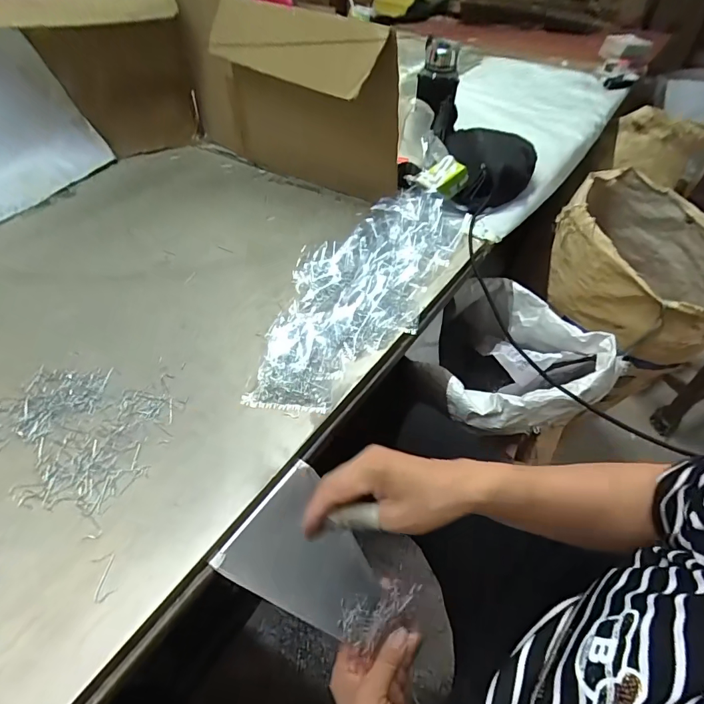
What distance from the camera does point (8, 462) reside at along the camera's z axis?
40.9 centimetres

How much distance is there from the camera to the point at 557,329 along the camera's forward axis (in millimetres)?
674

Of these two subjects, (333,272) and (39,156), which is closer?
(333,272)

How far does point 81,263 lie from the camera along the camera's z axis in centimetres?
64.0

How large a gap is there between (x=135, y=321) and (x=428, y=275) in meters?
0.40

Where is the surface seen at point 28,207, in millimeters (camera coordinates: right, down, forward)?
(-583, -260, 753)

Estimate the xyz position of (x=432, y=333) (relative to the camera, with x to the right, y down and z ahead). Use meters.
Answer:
(0.147, -0.033, 0.757)

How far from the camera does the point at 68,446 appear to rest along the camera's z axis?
0.42m

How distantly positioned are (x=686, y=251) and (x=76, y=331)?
1133 millimetres

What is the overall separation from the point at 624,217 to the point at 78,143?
1207 millimetres

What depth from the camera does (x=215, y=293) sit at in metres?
0.58

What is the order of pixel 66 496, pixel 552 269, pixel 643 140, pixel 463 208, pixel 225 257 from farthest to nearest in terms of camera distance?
pixel 643 140, pixel 552 269, pixel 463 208, pixel 225 257, pixel 66 496

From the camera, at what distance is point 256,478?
39.4cm

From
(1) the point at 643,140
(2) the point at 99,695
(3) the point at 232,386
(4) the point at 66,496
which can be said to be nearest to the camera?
(2) the point at 99,695

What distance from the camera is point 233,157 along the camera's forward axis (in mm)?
891

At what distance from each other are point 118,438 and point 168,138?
0.78m

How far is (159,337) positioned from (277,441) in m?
0.22

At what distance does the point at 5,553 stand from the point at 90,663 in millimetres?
127

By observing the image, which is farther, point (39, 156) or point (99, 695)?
point (39, 156)

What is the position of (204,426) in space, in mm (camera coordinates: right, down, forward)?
(-153, 78, 434)

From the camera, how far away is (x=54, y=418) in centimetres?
43.9

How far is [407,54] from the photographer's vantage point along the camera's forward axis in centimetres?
222.6

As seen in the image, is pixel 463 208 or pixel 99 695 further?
pixel 463 208
